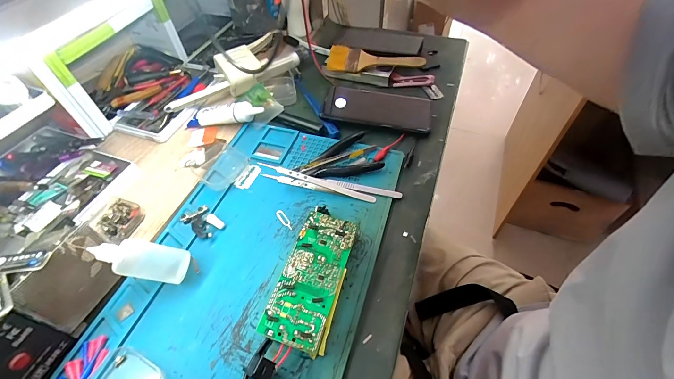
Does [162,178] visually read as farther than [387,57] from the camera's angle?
No

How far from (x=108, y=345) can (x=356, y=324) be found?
23.6cm

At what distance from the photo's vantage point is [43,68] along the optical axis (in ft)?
1.33

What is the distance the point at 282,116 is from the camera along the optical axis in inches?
19.58

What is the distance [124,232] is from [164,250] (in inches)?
3.63

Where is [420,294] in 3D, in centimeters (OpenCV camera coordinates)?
(15.0, 18.8, 57.8)

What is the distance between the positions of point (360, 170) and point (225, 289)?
0.706 ft

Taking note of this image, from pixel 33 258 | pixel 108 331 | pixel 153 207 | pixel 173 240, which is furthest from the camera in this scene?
pixel 153 207

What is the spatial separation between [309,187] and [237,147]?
12.9 cm

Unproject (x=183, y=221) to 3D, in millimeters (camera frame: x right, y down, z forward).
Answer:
(-186, 39, 391)

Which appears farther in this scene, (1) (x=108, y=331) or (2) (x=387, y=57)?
(2) (x=387, y=57)

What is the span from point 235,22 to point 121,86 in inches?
10.05

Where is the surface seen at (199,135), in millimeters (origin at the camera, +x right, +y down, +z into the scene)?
(-215, -85, 504)

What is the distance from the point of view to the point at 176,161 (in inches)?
18.44

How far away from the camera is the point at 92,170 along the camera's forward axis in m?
0.45

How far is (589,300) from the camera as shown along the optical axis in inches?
11.42

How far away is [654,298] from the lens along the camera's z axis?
221 millimetres

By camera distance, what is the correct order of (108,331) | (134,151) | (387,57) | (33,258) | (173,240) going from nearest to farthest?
(33,258) → (108,331) → (173,240) → (134,151) → (387,57)

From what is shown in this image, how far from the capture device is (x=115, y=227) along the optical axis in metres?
0.38

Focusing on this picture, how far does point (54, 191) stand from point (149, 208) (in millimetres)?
140

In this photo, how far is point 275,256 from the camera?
1.185 ft

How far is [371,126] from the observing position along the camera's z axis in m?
0.48

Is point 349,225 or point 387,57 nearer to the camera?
point 349,225
